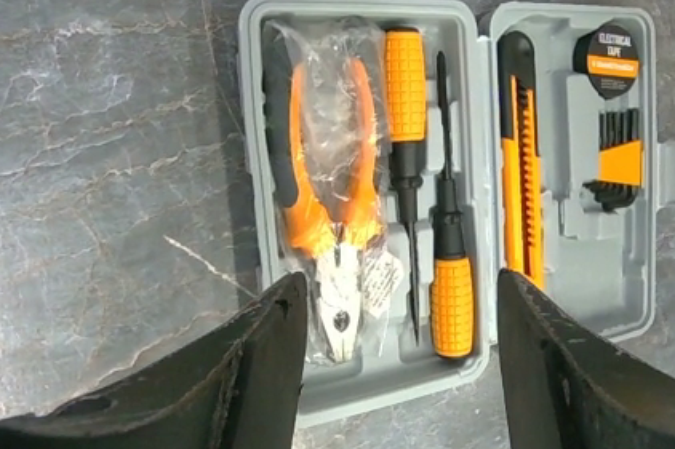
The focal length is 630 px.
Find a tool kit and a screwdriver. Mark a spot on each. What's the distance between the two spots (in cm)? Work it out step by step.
Tool kit: pixel (437, 147), depth ≈ 32.3 cm
Screwdriver: pixel (451, 286), depth ≈ 32.9 cm
Offset across the image ≈ 7.3 cm
Depth offset = 32.9 - 32.3 = 0.6 cm
Straight-line distance = sqrt(offset across the image^2 + depth offset^2) = sqrt(7.3^2 + 0.6^2) = 7.3 cm
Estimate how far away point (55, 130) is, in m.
0.259
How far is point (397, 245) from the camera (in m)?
0.316
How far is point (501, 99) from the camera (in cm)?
33.6
